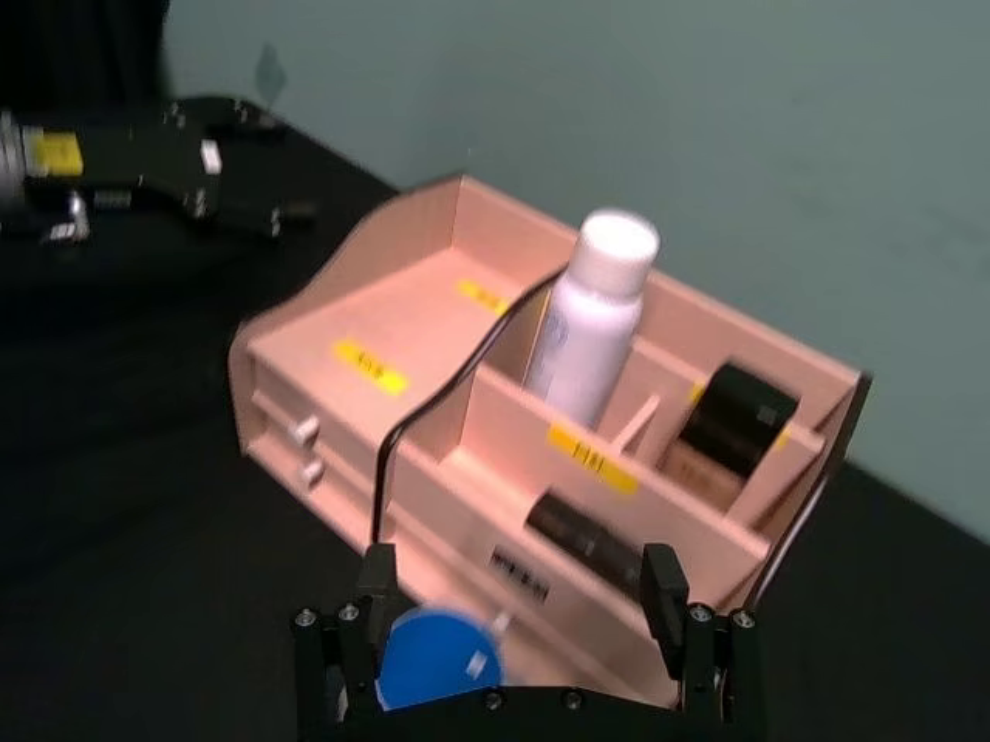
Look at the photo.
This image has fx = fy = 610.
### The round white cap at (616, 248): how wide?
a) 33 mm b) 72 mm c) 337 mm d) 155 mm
a) 33 mm

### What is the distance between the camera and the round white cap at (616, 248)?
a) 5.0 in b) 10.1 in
b) 10.1 in

